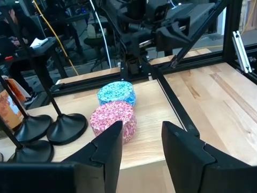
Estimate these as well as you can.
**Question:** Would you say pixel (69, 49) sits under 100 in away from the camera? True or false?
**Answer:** false

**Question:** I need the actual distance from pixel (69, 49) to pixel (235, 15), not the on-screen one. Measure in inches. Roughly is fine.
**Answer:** ~125 in

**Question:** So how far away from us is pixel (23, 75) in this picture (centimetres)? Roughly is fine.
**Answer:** ~287 cm

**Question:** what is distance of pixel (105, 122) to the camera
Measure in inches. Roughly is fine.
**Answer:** ~9 in

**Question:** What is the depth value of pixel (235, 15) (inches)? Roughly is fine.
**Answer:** ~24 in

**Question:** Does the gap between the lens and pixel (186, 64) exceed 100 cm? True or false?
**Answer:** false

